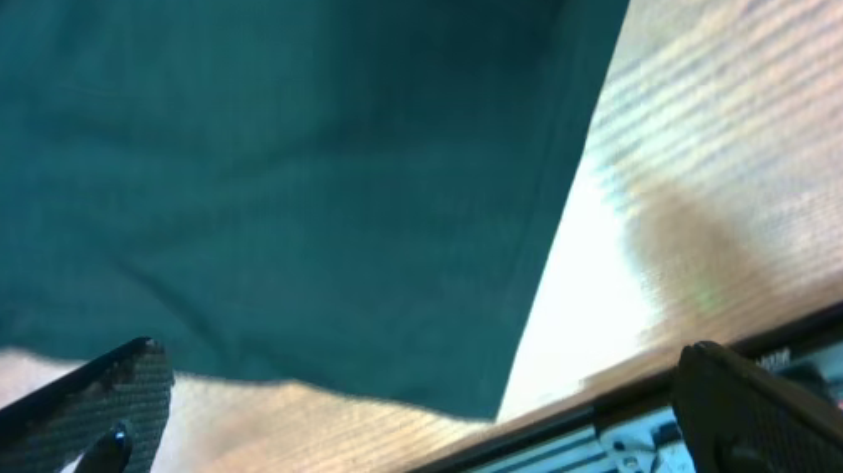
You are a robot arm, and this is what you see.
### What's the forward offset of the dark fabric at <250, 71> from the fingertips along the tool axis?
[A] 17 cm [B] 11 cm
[A]

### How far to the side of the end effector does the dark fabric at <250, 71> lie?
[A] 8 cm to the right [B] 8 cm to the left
[B]

